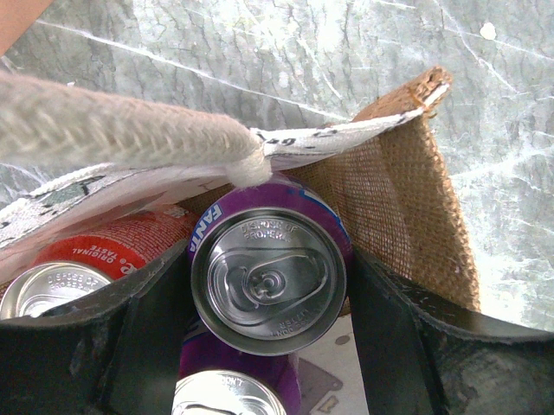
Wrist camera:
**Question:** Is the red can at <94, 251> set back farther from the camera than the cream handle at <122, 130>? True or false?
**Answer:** true

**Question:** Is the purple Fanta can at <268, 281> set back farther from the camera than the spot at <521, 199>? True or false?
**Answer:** false

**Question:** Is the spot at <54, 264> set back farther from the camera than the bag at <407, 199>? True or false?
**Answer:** true

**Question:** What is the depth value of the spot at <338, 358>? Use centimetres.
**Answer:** 18.6 centimetres

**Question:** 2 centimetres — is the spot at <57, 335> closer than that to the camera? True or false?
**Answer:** false

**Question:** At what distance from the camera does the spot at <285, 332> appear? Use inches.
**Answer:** 4.7 inches

